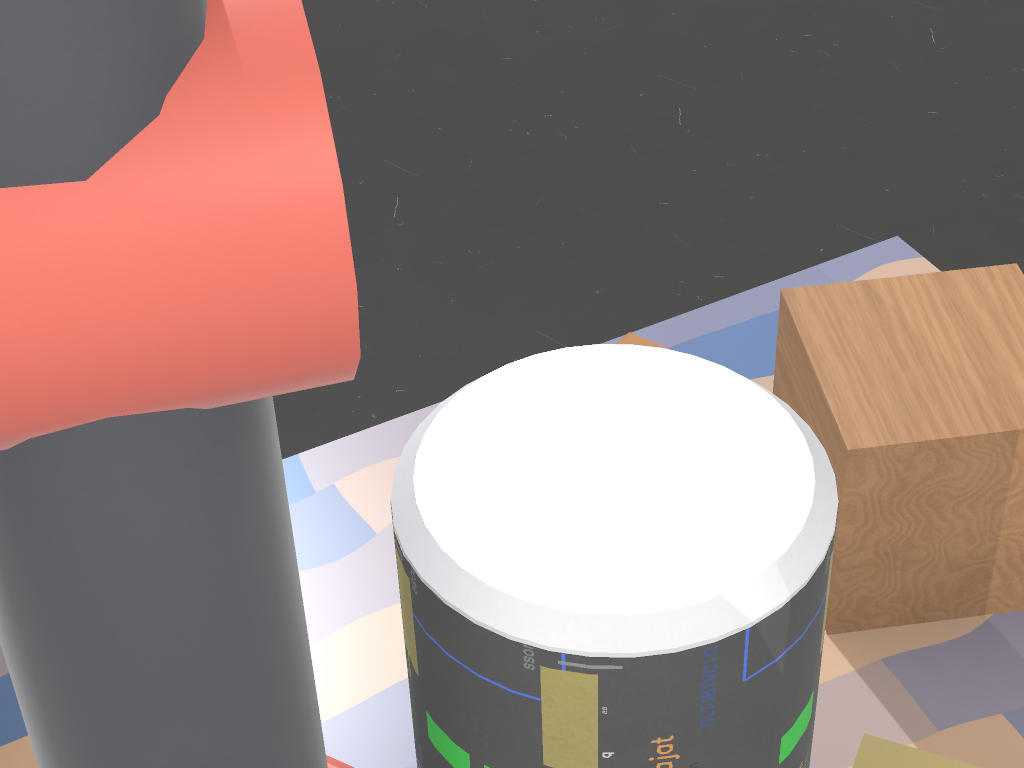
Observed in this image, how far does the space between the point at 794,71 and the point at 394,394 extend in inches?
29.36

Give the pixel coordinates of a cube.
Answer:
[915,438]

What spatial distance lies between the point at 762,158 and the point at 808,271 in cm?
160.5

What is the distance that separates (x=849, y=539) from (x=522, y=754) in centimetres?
12.9

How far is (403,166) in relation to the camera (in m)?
2.119

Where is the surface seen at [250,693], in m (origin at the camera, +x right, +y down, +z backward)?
(-0.039, 0.046, -0.275)

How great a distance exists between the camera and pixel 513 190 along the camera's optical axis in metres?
2.075

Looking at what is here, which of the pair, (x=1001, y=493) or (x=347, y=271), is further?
(x=1001, y=493)

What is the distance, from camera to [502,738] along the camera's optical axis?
302 mm

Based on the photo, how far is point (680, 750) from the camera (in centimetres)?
29.8

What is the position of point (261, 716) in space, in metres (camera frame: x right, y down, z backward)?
(-0.038, 0.050, -0.280)

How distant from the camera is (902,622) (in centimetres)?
42.5

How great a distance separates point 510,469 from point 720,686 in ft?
0.162

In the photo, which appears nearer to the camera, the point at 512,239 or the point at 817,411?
the point at 817,411

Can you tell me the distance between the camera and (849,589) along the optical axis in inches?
16.36

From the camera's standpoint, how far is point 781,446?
12.20 inches

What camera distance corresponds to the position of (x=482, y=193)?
6.798 ft

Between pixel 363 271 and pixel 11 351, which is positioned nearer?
pixel 11 351
